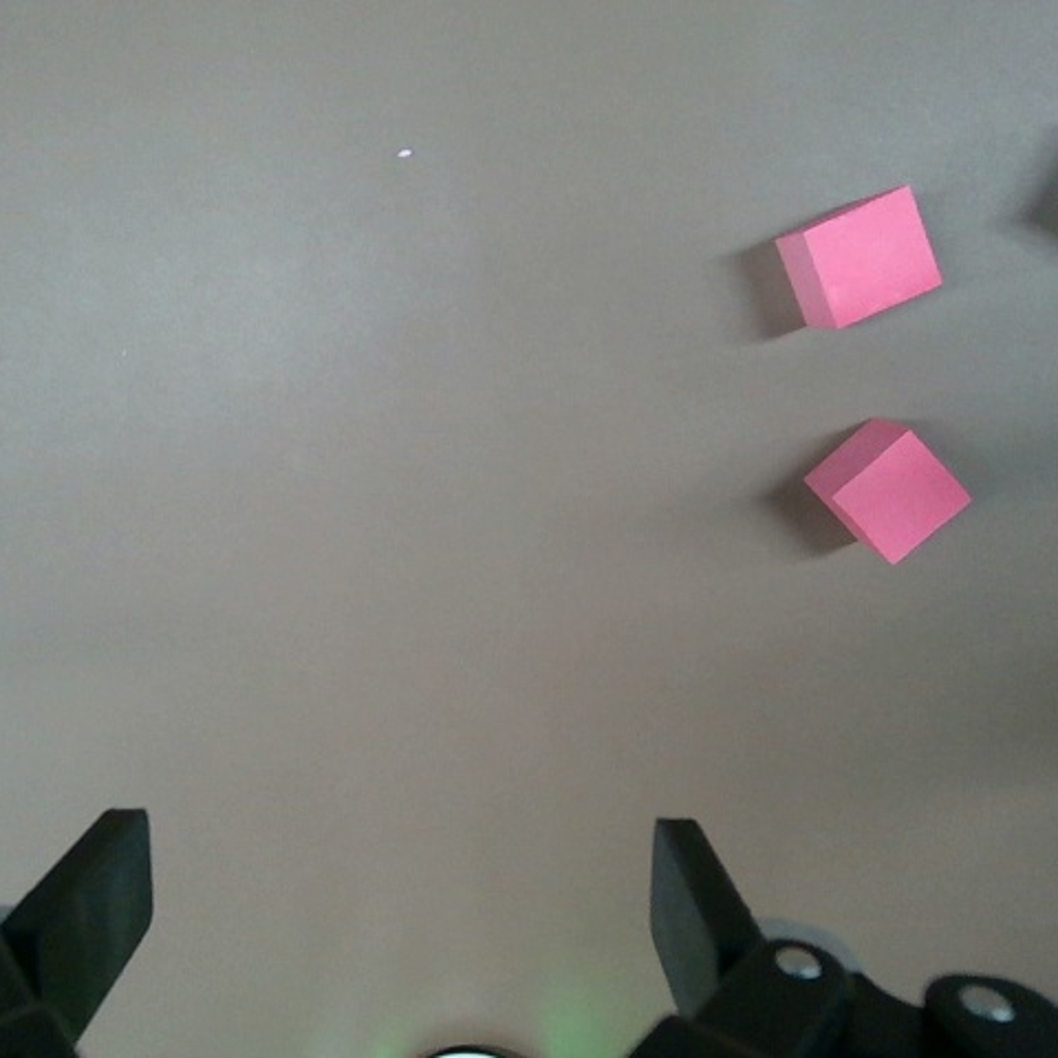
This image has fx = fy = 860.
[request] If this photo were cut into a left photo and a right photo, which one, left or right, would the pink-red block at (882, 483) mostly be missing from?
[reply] left
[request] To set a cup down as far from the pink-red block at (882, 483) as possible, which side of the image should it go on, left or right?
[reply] left
